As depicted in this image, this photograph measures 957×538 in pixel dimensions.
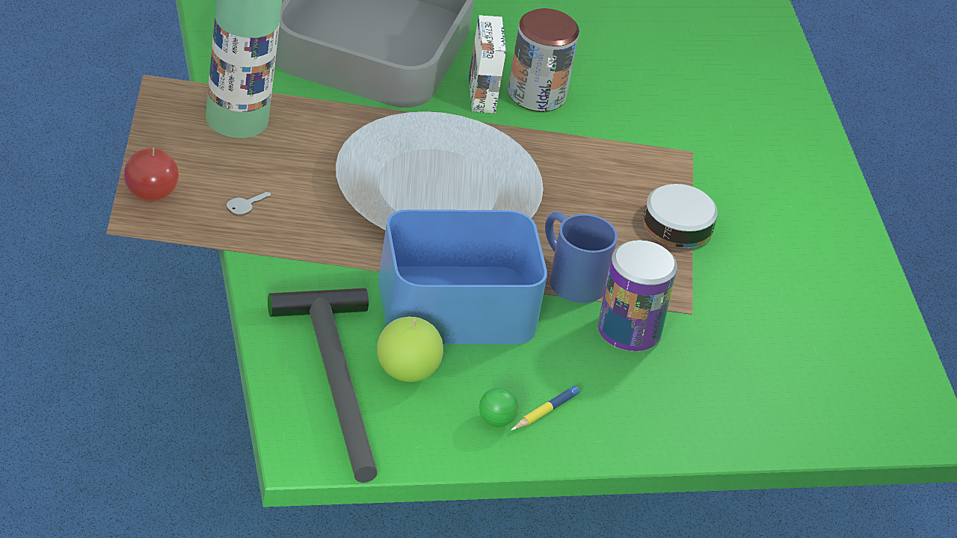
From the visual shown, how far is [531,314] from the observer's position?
340.1 cm

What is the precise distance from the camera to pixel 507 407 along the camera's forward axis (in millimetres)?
3293

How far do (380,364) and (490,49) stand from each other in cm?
51.3

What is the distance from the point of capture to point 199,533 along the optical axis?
3.970 m

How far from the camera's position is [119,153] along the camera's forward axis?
4530 millimetres

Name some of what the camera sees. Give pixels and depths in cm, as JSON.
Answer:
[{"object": "mug", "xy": [580, 255], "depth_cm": 344.6}, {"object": "ball", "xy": [499, 406], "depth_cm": 329.1}]

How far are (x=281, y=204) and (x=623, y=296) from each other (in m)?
0.438

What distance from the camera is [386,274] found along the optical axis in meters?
3.413

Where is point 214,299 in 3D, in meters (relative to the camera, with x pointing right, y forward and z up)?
(-0.375, 4.316, -0.043)

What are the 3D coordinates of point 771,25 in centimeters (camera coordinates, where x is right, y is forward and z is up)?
(38.0, 395.5, 31.6)

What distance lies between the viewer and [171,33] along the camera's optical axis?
15.645 ft

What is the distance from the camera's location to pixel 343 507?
4.040 metres

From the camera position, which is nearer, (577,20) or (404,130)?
(404,130)

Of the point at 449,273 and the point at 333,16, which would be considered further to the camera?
the point at 333,16

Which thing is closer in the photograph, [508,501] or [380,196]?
[380,196]

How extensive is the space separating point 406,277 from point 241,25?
0.353 m

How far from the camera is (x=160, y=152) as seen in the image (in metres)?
3.507

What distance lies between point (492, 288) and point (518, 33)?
18.27 inches
